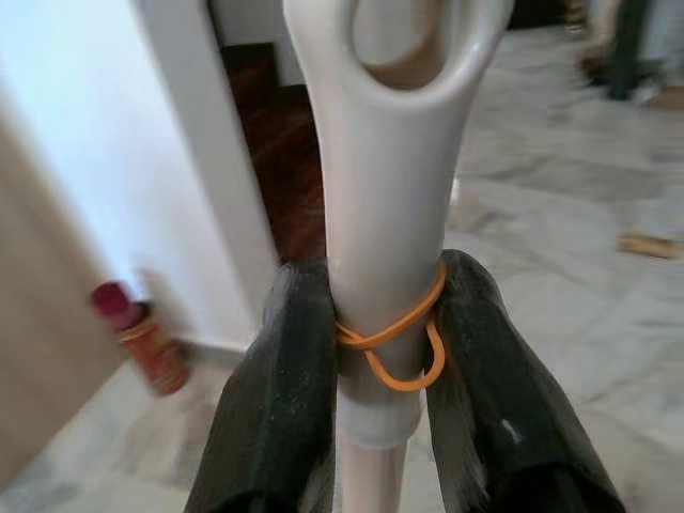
[request] Find how much deeper the spot at pixel (30, 472) is than the spot at pixel (389, 444) in this image. I need it in cm. Format: JSON
[reply] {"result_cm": 81.2}
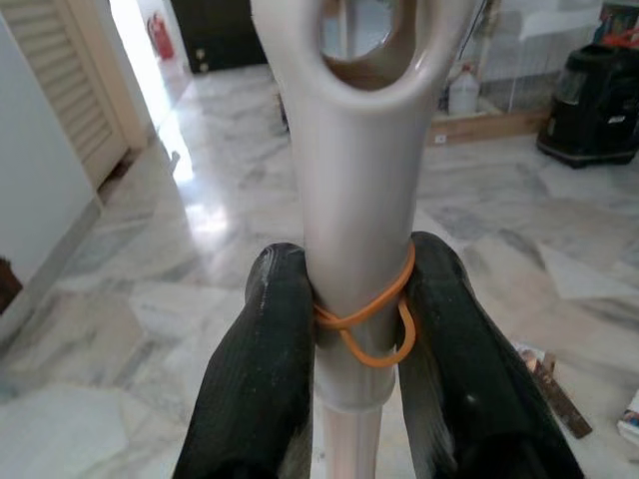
[request] Find how much deeper the spot at pixel (119, 447) is than the spot at pixel (349, 384) in this image. I need it in cm. Format: JSON
[reply] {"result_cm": 77.5}
